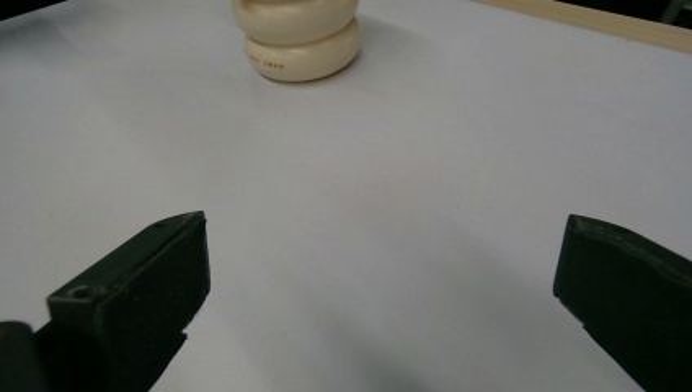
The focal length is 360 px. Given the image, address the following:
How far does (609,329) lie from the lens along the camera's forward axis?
0.242ft

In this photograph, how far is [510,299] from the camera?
0.535 ft

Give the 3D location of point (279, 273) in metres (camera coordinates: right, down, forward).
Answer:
(-0.034, 0.041, 0.186)

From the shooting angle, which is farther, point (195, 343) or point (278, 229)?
point (278, 229)

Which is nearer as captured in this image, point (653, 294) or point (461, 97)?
point (653, 294)

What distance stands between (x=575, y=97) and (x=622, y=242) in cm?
22.8

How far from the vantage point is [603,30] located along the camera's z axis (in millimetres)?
349

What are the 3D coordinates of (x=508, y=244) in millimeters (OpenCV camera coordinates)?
(84, 25, 182)

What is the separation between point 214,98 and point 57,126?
0.440 ft

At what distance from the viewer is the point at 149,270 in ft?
0.21

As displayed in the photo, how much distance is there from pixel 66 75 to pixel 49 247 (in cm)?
23.1

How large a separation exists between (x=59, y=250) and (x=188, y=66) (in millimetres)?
205

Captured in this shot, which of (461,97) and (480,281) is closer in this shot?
(480,281)

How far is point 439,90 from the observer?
0.902ft

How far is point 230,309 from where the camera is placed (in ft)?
0.57

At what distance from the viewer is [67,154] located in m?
0.27

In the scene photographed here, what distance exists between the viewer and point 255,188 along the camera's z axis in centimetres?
22.7

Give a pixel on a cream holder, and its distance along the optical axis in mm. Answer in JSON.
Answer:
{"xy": [294, 38], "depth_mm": 267}
